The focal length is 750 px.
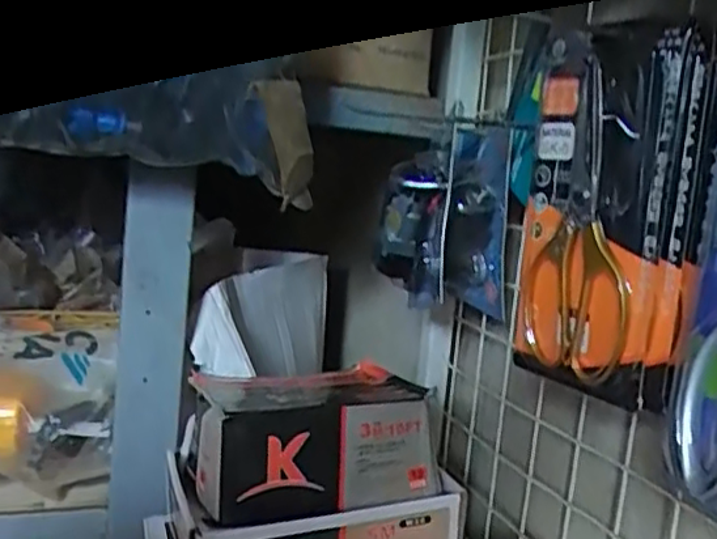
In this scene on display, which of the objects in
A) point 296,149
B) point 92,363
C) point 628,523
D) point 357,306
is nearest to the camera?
point 628,523

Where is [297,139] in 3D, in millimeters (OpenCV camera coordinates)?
(-49, -106, 611)

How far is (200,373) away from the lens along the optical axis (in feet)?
2.484

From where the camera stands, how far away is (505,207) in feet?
2.147

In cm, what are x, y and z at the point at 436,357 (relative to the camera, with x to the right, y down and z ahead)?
(8.4, 9.5, 81.1)

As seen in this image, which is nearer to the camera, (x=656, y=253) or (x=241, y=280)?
(x=656, y=253)

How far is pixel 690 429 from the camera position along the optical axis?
0.397m

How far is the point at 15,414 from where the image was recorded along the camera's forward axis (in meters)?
0.746

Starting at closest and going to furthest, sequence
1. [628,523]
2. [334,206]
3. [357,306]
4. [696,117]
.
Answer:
1. [696,117]
2. [628,523]
3. [334,206]
4. [357,306]

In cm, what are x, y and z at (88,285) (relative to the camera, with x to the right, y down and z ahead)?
(-38.6, 2.3, 107.5)

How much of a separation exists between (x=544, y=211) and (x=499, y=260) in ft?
0.492

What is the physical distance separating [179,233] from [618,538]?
48.7 centimetres

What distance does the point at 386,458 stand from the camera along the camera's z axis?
24.85 inches

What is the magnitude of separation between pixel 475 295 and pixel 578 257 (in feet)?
0.742

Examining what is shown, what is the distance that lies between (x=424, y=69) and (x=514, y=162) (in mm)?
369

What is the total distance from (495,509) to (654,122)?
1.357 ft

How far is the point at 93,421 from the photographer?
2.452ft

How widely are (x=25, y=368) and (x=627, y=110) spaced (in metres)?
0.636

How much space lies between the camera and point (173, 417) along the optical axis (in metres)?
0.759

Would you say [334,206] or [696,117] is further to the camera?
[334,206]

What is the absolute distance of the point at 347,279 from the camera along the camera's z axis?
1212 mm

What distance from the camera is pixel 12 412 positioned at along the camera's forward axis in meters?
0.746

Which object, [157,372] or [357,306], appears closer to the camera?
[157,372]
